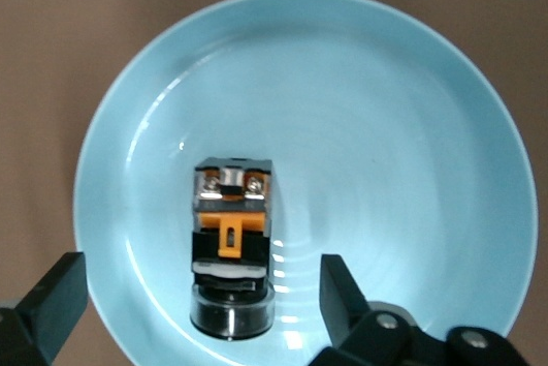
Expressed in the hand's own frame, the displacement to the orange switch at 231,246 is 1.1 centimeters right, 1.7 centimeters up and 0.9 centimeters back.
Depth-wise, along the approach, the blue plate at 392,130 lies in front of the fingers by 1.3 centimeters.
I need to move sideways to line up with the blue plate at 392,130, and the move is 8.1 centimeters right.
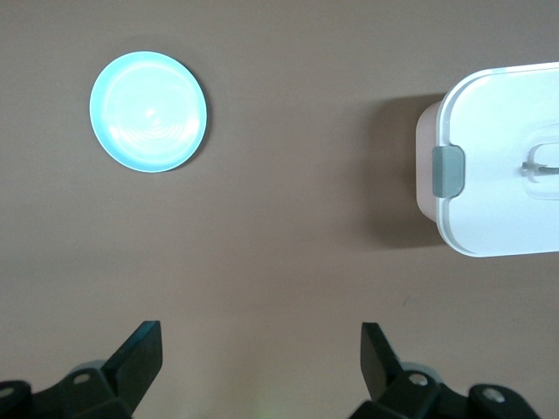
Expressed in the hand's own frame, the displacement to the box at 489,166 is 27.0 centimeters right, 9.8 centimeters up and 26.7 centimeters forward.
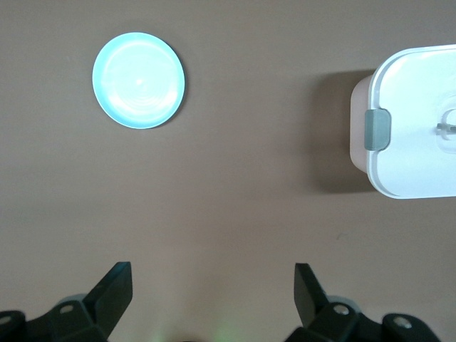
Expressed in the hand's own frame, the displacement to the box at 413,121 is 29.8 centimeters right, 12.1 centimeters up and 27.9 centimeters forward.
